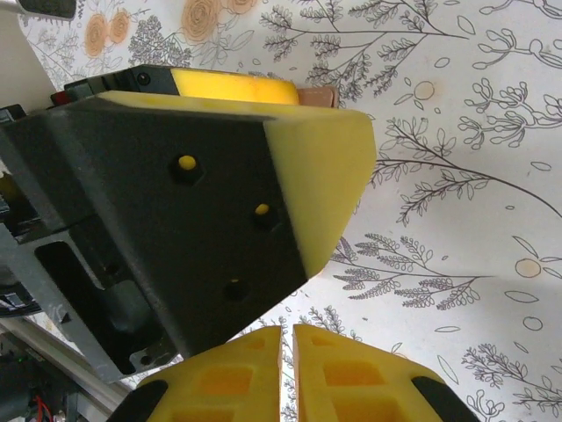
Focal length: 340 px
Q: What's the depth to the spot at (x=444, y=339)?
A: 158 mm
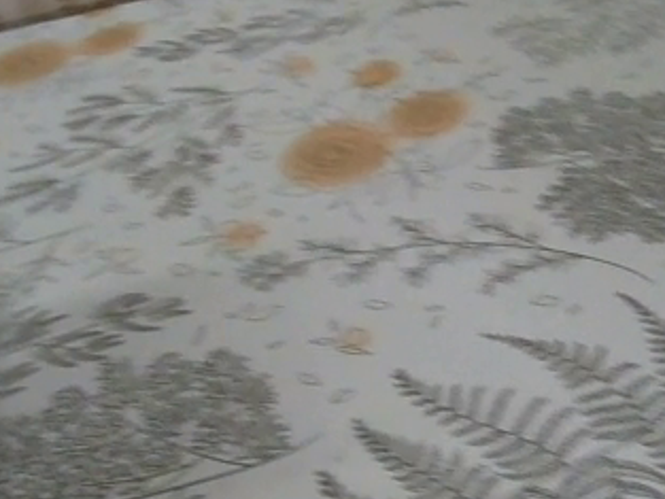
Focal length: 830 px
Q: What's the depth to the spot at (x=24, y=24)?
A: 458 mm
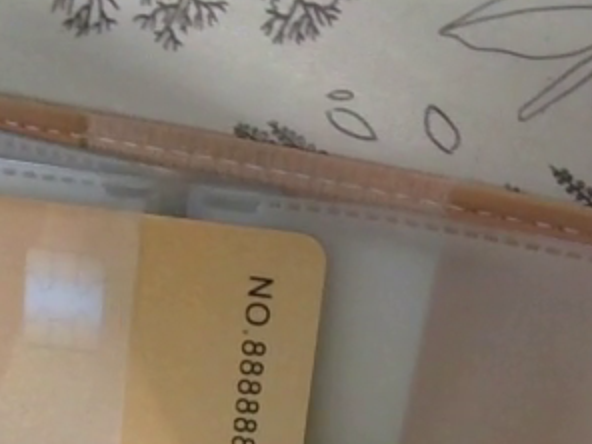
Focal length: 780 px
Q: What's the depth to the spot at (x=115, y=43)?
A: 98 mm
